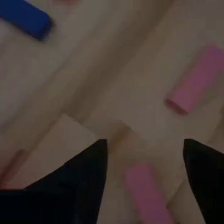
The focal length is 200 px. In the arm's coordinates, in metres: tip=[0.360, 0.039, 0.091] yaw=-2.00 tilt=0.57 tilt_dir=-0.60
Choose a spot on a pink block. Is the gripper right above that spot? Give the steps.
Pink block: pixel (146, 193)
Spot straight below the gripper: (128, 152)
Gap right in the picture ≈ 0.017 m
Gap up in the picture ≈ -0.040 m
Picture right, in the arm's axes = (cos(yaw), sin(yaw)) = (cos(-2.00), sin(-2.00)) = (-0.416, -0.909)
Picture up, in the arm's axes = (-sin(yaw), cos(yaw)) = (0.909, -0.416)
Move = gap right × picture right + gap up × picture up = 0.017 × (-0.416, -0.909) + (-0.040) × (0.909, -0.416) = (-0.043, 0.001) m
New position = tip + move = (0.360, 0.039) + (-0.043, 0.001) = (0.317, 0.040) m
Length of the move = √((-0.043)² + 0.001²) = 0.043 m
Lined up (within 0.02 m)? 0.043 ≥ 0.02, so no
